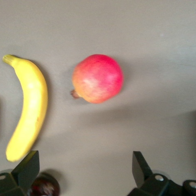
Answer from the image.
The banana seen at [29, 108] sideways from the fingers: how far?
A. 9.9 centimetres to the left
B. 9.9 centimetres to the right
A
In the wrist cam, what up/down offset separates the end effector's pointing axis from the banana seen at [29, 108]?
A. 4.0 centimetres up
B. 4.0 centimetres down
A
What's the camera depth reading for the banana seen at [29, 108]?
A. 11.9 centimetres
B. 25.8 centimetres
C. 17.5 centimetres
B
